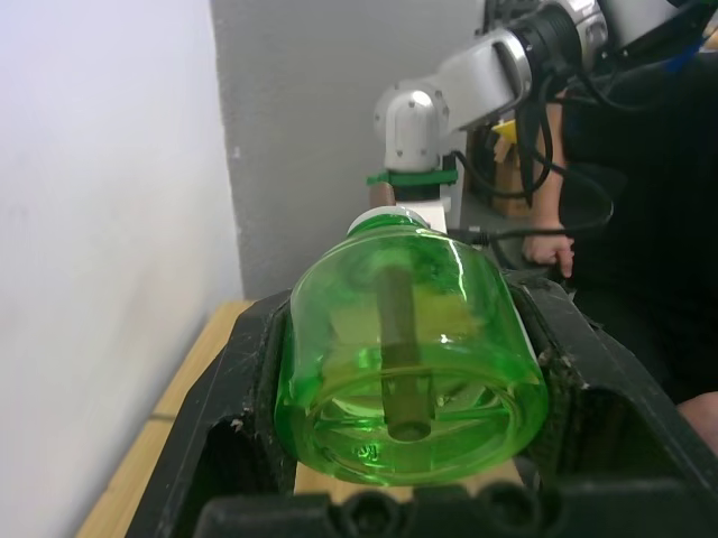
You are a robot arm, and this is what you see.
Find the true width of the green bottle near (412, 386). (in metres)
0.041m
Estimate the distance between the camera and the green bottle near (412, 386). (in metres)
0.067m
